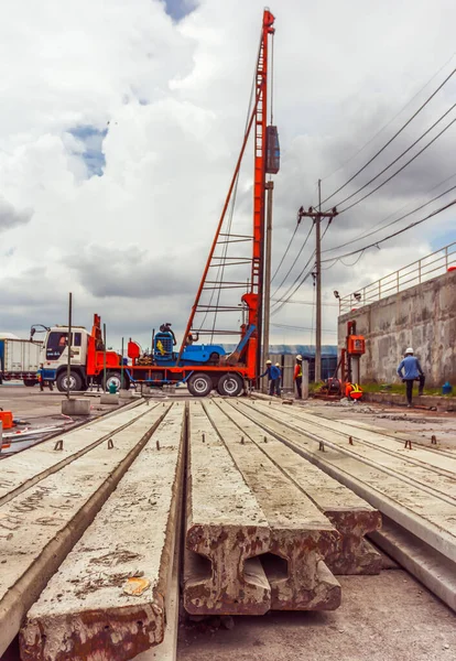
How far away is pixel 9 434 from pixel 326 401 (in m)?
13.9

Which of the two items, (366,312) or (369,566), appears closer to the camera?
(369,566)

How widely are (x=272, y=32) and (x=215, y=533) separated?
23.4 meters

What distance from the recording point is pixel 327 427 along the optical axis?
5.42 m

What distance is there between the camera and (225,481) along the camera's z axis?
2.40 metres

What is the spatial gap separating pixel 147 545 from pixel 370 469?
1.89 m

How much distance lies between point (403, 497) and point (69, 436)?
7.91ft

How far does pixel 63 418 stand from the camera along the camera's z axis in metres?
8.72

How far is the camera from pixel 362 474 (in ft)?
10.2

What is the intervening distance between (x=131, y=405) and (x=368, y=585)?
710cm

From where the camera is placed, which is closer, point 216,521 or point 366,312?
point 216,521

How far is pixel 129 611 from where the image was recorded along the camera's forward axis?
52.9 inches

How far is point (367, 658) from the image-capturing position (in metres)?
1.69

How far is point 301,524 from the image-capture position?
1.85m

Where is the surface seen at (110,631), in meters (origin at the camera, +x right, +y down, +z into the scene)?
(-0.28, 0.73, 1.34)

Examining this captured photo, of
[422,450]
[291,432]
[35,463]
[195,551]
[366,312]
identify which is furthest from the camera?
[366,312]

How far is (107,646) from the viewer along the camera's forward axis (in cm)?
134

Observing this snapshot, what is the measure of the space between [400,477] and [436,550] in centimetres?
88

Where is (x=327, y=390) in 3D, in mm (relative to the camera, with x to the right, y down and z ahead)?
(3737, 2250, 20672)

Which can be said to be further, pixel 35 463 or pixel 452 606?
pixel 35 463

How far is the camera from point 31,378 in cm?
3431

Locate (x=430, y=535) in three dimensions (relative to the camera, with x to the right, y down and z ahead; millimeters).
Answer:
(781, 794, 2131)

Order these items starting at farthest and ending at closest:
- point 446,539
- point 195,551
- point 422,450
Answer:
point 422,450 → point 446,539 → point 195,551
